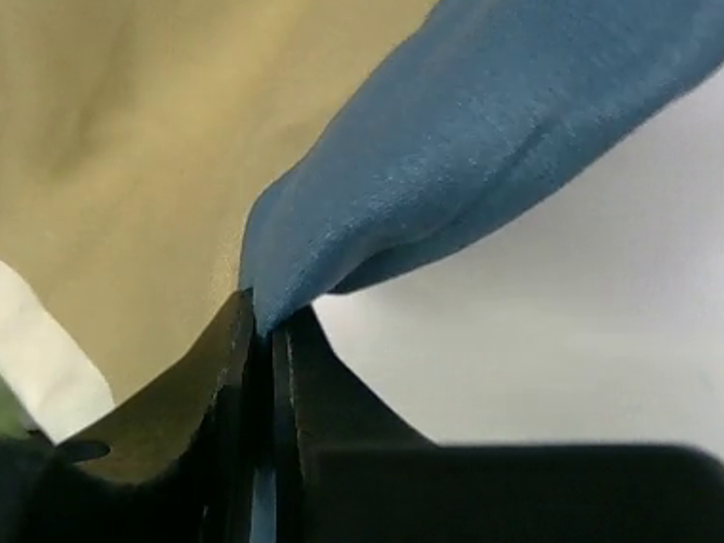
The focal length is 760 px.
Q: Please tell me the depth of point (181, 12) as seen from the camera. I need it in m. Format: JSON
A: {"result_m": 0.216}
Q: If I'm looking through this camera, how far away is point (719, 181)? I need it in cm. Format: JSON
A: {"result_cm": 32.9}
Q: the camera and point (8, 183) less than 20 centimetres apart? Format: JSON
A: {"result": false}
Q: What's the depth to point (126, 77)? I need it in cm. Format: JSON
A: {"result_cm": 22.7}
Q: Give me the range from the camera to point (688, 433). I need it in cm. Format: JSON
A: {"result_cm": 33.1}
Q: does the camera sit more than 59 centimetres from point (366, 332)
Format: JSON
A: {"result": false}
